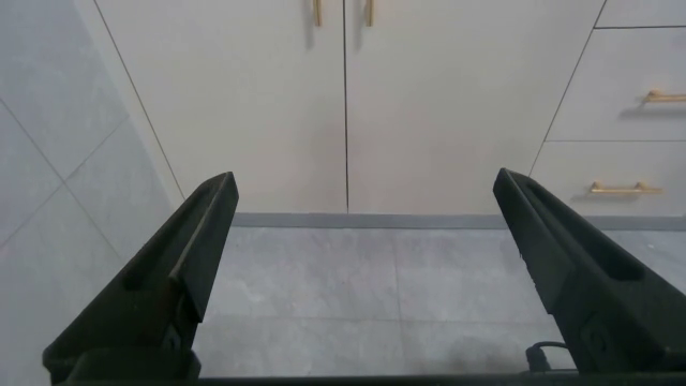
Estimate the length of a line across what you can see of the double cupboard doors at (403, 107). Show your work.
Actual size ≈ 83.4 cm
Edge pixels: (144, 107), (556, 107)
Size in pixels = 556 - 144 = 412 px
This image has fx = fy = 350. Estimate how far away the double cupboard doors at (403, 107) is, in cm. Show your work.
Depth = focal length · actual size / size in pixels = 350 · 83.4 / 412 = 70.8 cm
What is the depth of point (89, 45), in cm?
60.1
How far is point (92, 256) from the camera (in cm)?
60.6
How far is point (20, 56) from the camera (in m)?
0.475
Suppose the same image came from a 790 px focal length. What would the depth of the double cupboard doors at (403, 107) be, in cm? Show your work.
Depth = focal length · actual size / size in pixels = 790 · 83.4 / 412 = 159.9 cm
